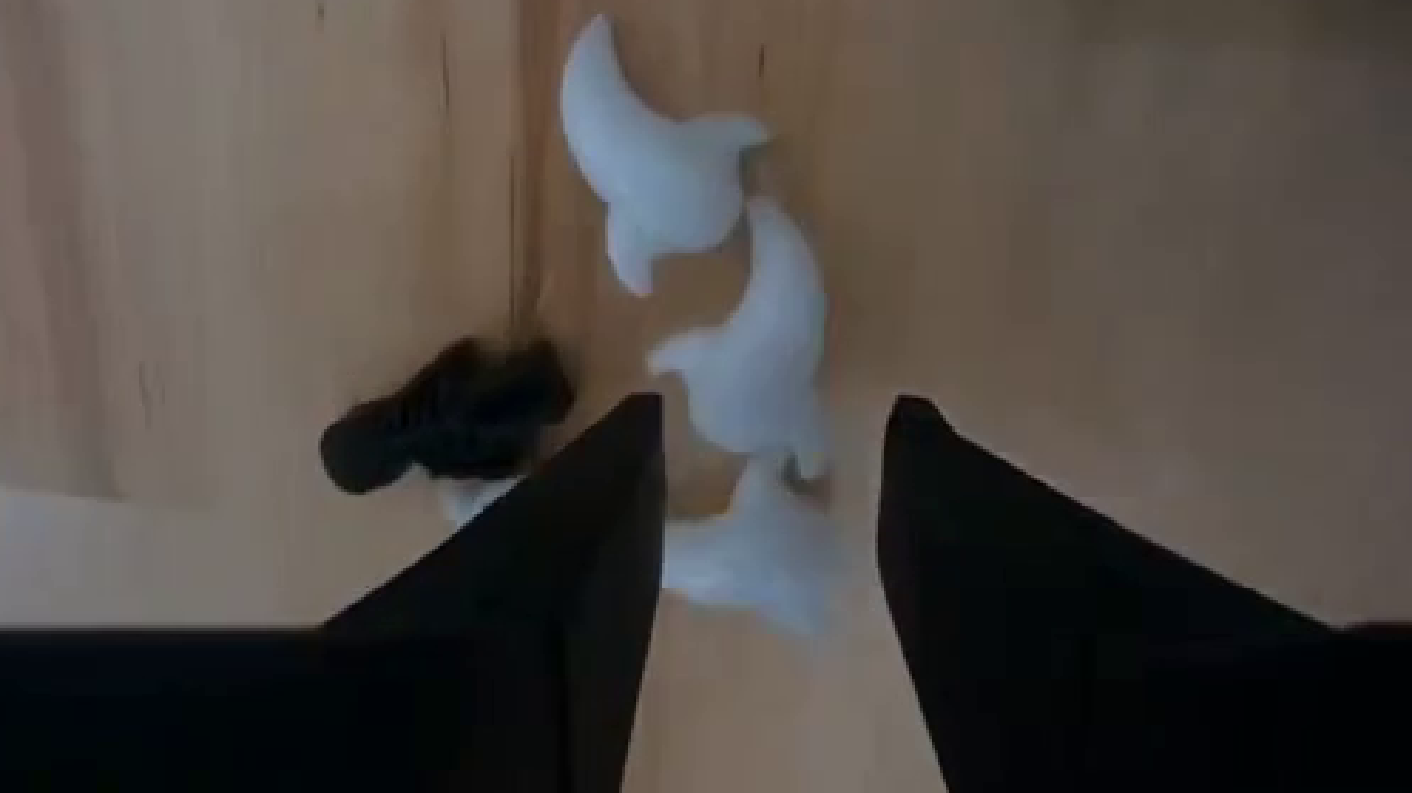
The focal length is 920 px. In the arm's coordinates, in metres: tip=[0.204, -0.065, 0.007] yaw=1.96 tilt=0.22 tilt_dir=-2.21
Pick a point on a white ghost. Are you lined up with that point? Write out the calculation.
White ghost: pixel (660, 163)
Going straight down, the gripper lands at: (780, 424)
Error right in the picture ≈ -0.015 m
Error up in the picture ≈ 0.033 m
Picture right, in the arm's axes = (cos(yaw), sin(yaw)) = (cos(1.96), sin(1.96)) = (-0.379, 0.925)
Picture up, in the arm's axes = (-sin(yaw), cos(yaw)) = (-0.925, -0.379)
Move = error right × picture right + error up × picture up = -0.015 × (-0.379, 0.925) + 0.033 × (-0.925, -0.379) = (-0.025, -0.026) m
Target = tip + move = (0.204, -0.065) + (-0.025, -0.026) = (0.179, -0.091) m
Length of the move = √((-0.025)² + (-0.026)²) = 0.036 m
Lined up (within 0.02 m)? 0.036 ≥ 0.02, so no
